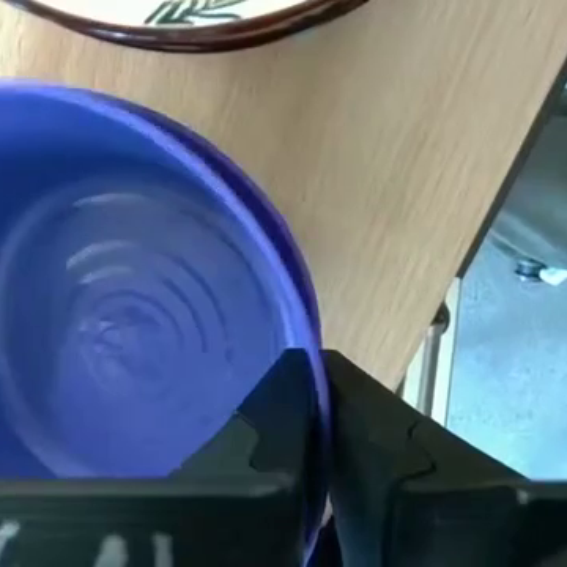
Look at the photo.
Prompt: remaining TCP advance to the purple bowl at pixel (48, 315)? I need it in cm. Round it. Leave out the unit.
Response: 4

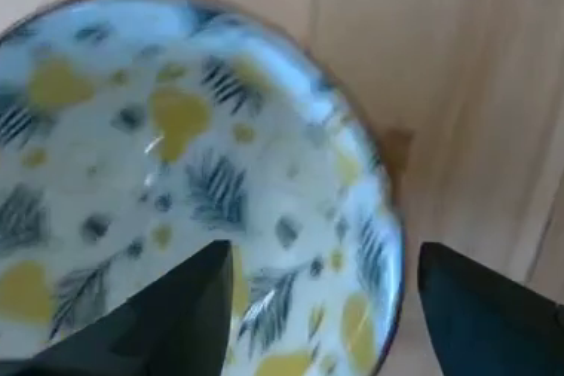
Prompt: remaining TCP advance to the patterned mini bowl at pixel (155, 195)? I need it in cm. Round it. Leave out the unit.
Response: 5

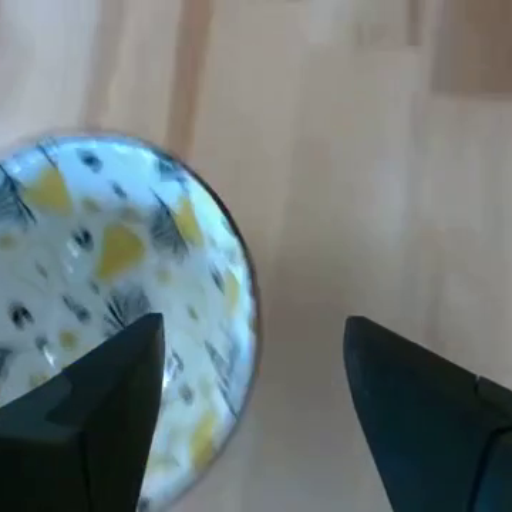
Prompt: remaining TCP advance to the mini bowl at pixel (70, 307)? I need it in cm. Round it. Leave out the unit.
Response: 7

